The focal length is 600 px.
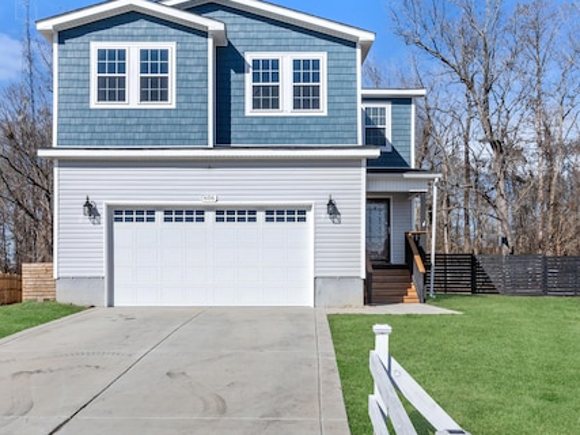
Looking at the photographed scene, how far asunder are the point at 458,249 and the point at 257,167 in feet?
74.0

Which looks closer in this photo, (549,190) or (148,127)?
(148,127)

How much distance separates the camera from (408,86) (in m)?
31.9

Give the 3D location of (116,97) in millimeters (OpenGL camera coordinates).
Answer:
(-4167, 2883, -14430)

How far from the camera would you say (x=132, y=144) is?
14385mm

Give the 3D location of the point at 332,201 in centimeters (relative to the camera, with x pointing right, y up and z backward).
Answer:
(99, 37, -1415)

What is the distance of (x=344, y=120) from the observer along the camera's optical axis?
14.9 meters

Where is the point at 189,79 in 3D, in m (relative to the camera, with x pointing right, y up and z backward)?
(-2.41, 3.31, -14.43)

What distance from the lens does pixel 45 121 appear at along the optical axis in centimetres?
2722

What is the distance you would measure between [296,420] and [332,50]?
36.7 ft

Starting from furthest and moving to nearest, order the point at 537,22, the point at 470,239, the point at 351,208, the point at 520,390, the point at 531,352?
the point at 470,239
the point at 537,22
the point at 351,208
the point at 531,352
the point at 520,390

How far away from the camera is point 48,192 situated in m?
26.5

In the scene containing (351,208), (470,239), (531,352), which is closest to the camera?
(531,352)

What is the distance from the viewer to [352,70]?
14972mm

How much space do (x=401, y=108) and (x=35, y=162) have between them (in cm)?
1652

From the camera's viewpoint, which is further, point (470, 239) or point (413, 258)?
point (470, 239)

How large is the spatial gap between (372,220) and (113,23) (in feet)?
31.2

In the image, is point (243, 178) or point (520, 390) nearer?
point (520, 390)

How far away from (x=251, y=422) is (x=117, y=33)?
1153 centimetres

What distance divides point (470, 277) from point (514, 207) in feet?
36.8

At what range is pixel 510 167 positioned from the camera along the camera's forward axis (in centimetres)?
2907

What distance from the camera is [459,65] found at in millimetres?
27612

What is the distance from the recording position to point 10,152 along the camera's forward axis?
26.9 m
